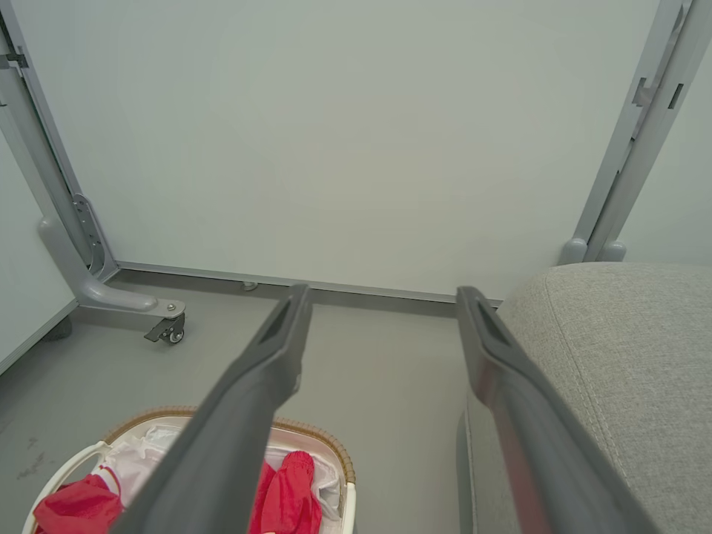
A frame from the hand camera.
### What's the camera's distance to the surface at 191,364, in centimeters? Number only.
70.7

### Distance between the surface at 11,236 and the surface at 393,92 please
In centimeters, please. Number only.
65.6

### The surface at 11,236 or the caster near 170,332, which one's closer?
surface at 11,236

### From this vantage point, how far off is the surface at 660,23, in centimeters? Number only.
46.1

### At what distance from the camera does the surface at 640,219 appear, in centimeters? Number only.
60.7

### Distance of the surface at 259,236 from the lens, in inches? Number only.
29.5

